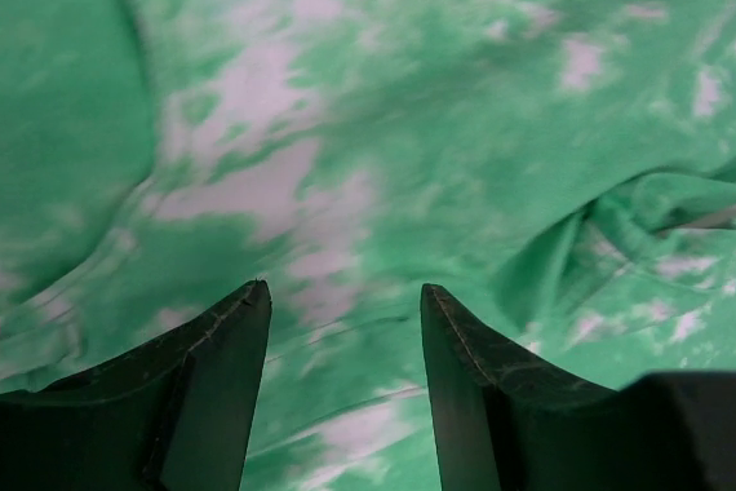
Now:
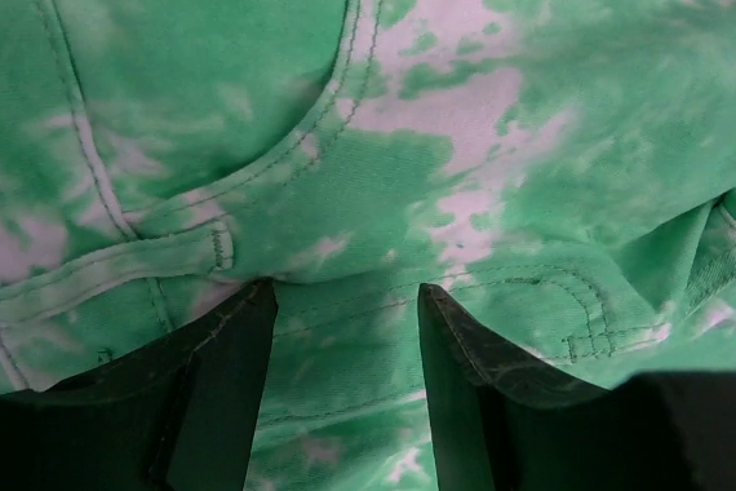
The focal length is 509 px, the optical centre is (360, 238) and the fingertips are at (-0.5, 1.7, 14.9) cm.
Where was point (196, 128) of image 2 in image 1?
[35, 243]
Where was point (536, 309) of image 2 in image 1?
[405, 344]
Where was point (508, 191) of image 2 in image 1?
[358, 245]
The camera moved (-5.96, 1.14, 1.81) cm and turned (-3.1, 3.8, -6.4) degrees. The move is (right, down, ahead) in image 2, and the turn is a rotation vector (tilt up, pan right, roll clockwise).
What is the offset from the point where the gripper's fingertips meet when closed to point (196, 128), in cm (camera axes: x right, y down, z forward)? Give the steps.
Match in image 1: (35, 243)
Lens distortion: small
With the camera's turn undone = (35, 243) rotated by (3.1, -3.8, 6.4) degrees = (-13, 175)
Parallax in x = -13 − 196 = -209 px
Pixels from centre = -13 − 360 = -373 px
Depth = (focal length × move right − pixels from centre × move ahead) ÷ parallax = (509 × (-5.96) − (-373) × 1.81) ÷ (-209) = (-3033.64 − (-675.13)) ÷ (-209) = -2358.51 ÷ (-209) = 11.3 cm
Right of the camera = (x − centre x) × depth ÷ focal length = (196 − 360) × 11.3 ÷ 509 = -3.6 cm
Down from the camera = (y − centre y) × depth ÷ focal length = (128 − 238) × 11.3 ÷ 509 = -2.4 cm
Offset = (right, down, depth) − fingertips = (-3.6, -2.4, 11.3) − (-0.5, 1.7, 14.9) = (-3.1, -4.1, -3.6) cm
Between the fingers? no
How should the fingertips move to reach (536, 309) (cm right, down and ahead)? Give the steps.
Match in image 1: (405, 344)
Lens distortion: small
With the camera's turn undone = (405, 344) rotated by (3.1, -3.8, 6.4) degrees = (361, 318)
Parallax in x = 361 − 536 = -175 px
Pixels from centre = 361 − 360 = 1 px
Depth = (focal length × move right − pixels from centre × move ahead) ÷ parallax = (509 × (-5.96) − 1 × 1.81) ÷ (-175) = (-3033.64 − 1.81) ÷ (-175) = -3035.45 ÷ (-175) = 17.3 cm
Right of the camera = (x − centre x) × depth ÷ focal length = (536 − 360) × 17.3 ÷ 509 = 6.0 cm
Down from the camera = (y − centre y) × depth ÷ focal length = (309 − 238) × 17.3 ÷ 509 = 2.4 cm
Offset = (right, down, depth) − fingertips = (6.0, 2.4, 17.3) − (-0.5, 1.7, 14.9) = (6.5, 0.7, 2.4) cm
Between the fingers? no
